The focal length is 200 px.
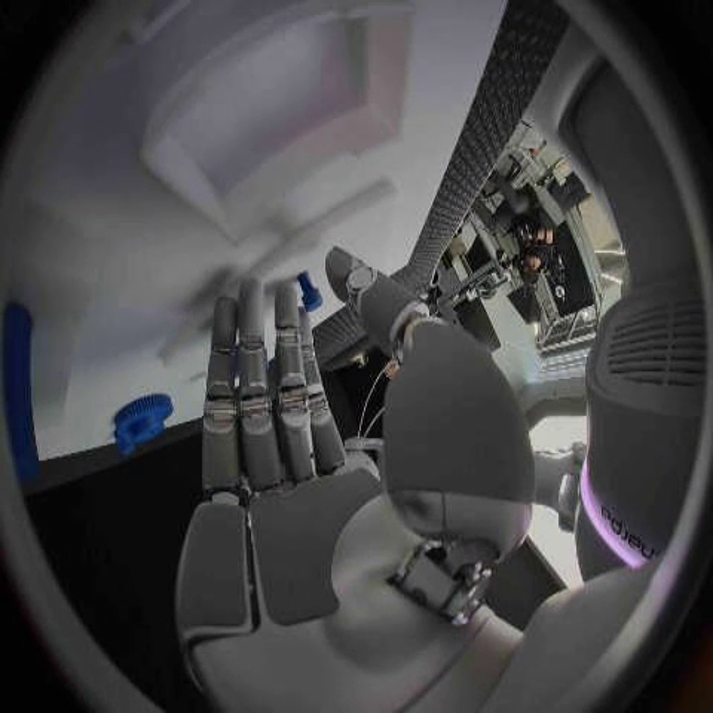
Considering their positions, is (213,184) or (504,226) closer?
(213,184)

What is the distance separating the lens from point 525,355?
2578mm

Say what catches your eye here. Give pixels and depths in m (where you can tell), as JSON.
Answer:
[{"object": "toothed blue gear", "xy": [141, 421]}, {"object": "small blue peg", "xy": [308, 290], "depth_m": 0.123}]

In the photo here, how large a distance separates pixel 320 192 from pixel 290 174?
0.065 feet

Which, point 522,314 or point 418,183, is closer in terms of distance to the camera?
point 418,183

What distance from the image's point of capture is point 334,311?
0.839 ft

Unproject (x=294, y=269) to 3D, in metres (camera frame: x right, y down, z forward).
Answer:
(-0.037, -0.044, 0.121)

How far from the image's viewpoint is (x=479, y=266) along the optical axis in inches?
48.11

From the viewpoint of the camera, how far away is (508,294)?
7.614 ft

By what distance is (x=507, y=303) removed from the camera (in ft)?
7.955

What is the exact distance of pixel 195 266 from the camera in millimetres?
72

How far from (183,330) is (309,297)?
0.084m

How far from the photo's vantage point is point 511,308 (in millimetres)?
2418

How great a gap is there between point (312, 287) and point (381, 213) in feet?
0.195

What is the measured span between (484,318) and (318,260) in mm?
1390

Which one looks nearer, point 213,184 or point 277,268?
point 213,184

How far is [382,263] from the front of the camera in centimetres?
20.5

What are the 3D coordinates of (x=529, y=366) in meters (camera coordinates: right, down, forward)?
(3.044, 0.149, 2.603)
